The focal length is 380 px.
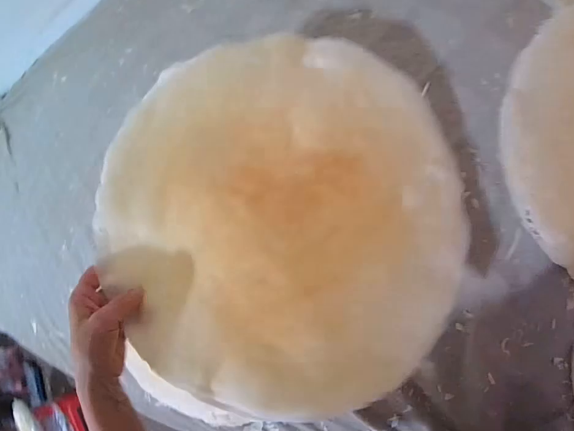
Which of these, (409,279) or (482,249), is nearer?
(409,279)

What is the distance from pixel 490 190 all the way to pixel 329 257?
19.2 cm

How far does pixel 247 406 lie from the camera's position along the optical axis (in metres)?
0.28

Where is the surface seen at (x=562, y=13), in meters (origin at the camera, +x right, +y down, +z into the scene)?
(0.309, -0.238, 0.303)

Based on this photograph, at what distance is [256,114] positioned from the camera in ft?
1.20

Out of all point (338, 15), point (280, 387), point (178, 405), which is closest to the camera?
point (280, 387)

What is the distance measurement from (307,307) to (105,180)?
0.24m

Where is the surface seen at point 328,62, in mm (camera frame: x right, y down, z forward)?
(39, -160, 370)

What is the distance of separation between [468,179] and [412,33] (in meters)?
0.20

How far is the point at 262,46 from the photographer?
0.38 metres

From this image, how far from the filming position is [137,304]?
326 mm

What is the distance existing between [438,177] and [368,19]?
24.6 cm

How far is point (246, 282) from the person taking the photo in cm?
32.6

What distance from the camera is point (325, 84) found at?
366mm

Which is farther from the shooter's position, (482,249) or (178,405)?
(178,405)

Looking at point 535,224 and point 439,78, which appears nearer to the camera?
point 535,224

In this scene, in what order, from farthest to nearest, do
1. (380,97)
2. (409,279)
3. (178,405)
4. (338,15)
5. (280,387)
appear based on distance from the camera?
(178,405) → (338,15) → (380,97) → (409,279) → (280,387)

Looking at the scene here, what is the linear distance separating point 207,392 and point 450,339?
0.849 feet

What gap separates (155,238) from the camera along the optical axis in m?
0.35

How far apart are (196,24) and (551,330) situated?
0.70m

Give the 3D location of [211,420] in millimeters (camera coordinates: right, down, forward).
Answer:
(-132, 319, 526)

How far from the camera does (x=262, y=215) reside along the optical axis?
0.34 meters

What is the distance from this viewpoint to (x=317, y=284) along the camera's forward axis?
1.052 ft
